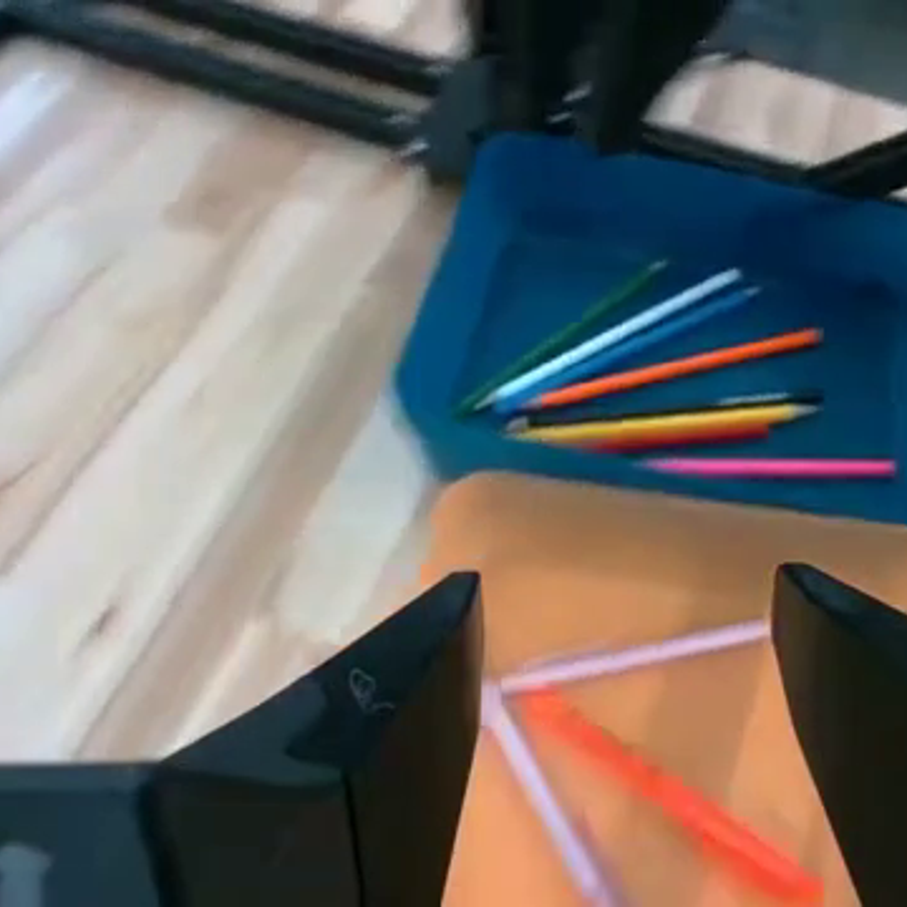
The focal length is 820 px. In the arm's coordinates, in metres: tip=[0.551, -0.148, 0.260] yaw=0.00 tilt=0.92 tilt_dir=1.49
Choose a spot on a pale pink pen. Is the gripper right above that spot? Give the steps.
Pale pink pen: at (555, 822)
Spot straight below the gripper: (507, 854)
Error right in the image ~ 0.019 m
Error up in the image ~ 0.011 m
Image right, in the arm's axes = (cos(yaw), sin(yaw)) = (cos(0.00), sin(0.00)) = (1.000, 0.000)
Image up, in the arm's axes = (-sin(yaw), cos(yaw)) = (0.000, 1.000)
Move = error right * image right + error up * image up = 0.019 * (1.000, 0.000) + 0.011 * (0.000, 1.000) = (0.019, 0.011) m
New position = tip + move = (0.551, -0.148) + (0.019, 0.011) = (0.570, -0.137) m
Length of the move = sqrt(0.019**2 + 0.011**2) = 0.022 m
Lined up (within 0.02 m)? 0.022 >= 0.02, so no
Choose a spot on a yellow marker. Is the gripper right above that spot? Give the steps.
Yellow marker: at (605, 429)
Spot straight below the gripper: (507, 854)
Error right in the image ~ 0.044 m
Error up in the image ~ 0.194 m
Image right, in the arm's axes = (cos(yaw), sin(yaw)) = (cos(0.00), sin(0.00)) = (1.000, 0.000)
Image up, in the arm's axes = (-sin(yaw), cos(yaw)) = (0.000, 1.000)
Move = error right * image right + error up * image up = 0.044 * (1.000, 0.000) + 0.194 * (0.000, 1.000) = (0.044, 0.194) m
New position = tip + move = (0.551, -0.148) + (0.044, 0.194) = (0.595, 0.046) m
Length of the move = sqrt(0.044**2 + 0.194**2) = 0.199 m
Lined up (within 0.02 m)? 0.199 >= 0.02, so no
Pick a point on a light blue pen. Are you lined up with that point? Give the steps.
Light blue pen: at (724, 303)
Spot straight below the gripper: (507, 854)
Error right in the image ~ 0.114 m
Error up in the image ~ 0.280 m
Image right, in the arm's axes = (cos(yaw), sin(yaw)) = (cos(0.00), sin(0.00)) = (1.000, 0.000)
Image up, in the arm's axes = (-sin(yaw), cos(yaw)) = (0.000, 1.000)
Move = error right * image right + error up * image up = 0.114 * (1.000, 0.000) + 0.280 * (0.000, 1.000) = (0.114, 0.280) m
New position = tip + move = (0.551, -0.148) + (0.114, 0.280) = (0.665, 0.132) m
Length of the move = sqrt(0.114**2 + 0.280**2) = 0.302 m
Lined up (within 0.02 m)? 0.302 >= 0.02, so no
